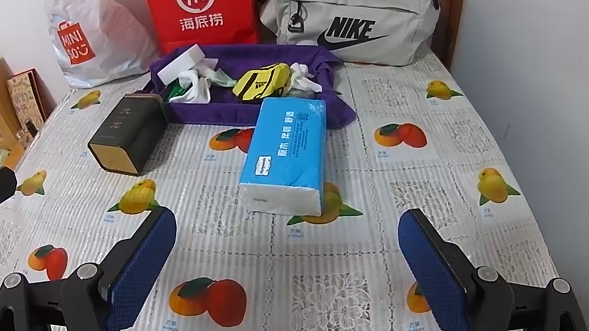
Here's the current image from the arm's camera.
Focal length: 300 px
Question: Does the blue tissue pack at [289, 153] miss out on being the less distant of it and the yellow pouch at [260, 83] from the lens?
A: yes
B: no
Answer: B

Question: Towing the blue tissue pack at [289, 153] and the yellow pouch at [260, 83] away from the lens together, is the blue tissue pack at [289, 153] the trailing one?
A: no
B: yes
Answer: B

